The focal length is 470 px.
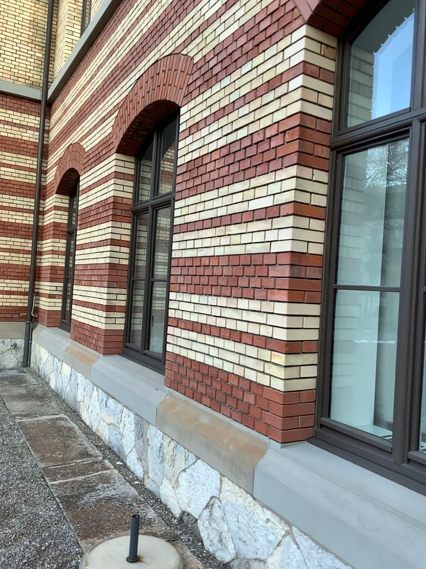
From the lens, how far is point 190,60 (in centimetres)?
387

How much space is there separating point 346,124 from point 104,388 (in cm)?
342

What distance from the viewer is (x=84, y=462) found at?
4.22 m

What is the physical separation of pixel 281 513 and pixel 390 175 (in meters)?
2.16

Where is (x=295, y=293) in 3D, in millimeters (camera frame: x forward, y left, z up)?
(2666, -471, -85)

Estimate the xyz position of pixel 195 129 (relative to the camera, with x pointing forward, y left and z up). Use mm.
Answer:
(3711, 133, 1177)

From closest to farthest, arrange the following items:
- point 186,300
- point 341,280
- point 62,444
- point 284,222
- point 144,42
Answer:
point 284,222, point 341,280, point 186,300, point 62,444, point 144,42

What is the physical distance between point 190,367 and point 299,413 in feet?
3.79

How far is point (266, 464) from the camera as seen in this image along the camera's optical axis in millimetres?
2535

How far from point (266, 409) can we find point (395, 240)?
1404 millimetres

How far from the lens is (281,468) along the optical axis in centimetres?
244

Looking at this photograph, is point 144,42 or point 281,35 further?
point 144,42

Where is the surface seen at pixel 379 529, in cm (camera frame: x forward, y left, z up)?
(191, -68, -102)

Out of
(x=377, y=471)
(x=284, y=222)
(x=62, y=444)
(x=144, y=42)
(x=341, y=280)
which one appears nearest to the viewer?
(x=377, y=471)

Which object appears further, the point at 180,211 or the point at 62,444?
the point at 62,444

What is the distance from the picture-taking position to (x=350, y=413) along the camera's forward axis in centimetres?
297

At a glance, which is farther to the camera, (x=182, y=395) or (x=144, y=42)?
(x=144, y=42)

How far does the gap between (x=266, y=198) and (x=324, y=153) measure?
415mm

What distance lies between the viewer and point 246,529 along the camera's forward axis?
263 cm

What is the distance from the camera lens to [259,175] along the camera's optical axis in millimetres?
2904

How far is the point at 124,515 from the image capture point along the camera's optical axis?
3297mm

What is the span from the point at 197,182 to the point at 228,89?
2.32ft

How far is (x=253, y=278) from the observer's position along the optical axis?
2920mm
